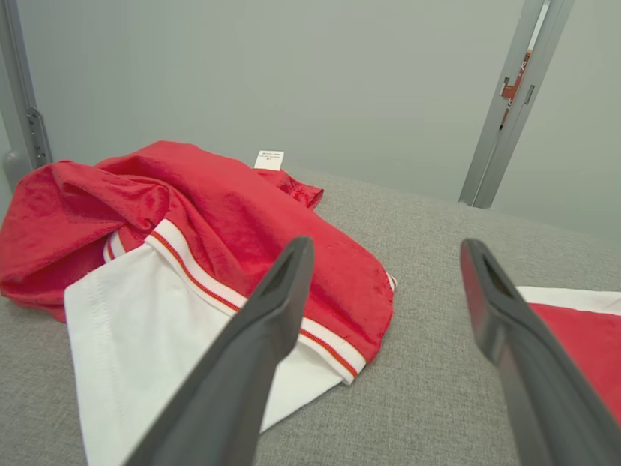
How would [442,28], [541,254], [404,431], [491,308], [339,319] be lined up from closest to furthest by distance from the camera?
[491,308], [404,431], [339,319], [541,254], [442,28]

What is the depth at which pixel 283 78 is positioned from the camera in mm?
738

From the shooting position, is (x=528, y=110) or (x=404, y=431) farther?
(x=528, y=110)

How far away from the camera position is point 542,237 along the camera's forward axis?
39.4 cm

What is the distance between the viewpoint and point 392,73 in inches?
26.59

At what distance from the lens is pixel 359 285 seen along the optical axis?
0.254 meters

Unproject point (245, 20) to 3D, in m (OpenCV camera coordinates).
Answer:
(-0.119, -0.397, 0.705)

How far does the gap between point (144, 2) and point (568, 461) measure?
0.909 meters

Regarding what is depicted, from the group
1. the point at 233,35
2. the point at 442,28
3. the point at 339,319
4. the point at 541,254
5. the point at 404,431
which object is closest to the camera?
the point at 404,431

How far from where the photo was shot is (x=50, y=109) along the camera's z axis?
0.918m

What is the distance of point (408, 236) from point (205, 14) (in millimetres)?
623

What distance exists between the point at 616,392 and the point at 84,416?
0.302m

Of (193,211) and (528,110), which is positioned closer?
(193,211)

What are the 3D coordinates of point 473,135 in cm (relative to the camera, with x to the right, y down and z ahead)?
(32.3, -19.6, 68.7)

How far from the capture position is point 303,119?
2.519 feet

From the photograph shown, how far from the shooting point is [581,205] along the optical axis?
2.260ft

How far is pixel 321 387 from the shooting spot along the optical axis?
8.48 inches

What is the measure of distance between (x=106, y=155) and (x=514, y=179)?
3.055ft

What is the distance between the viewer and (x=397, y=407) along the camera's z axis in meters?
0.210

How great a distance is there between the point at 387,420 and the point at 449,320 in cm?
9.5

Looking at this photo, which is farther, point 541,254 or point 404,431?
point 541,254

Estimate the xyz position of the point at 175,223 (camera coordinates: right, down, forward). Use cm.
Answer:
(-8.4, -0.6, 25.0)
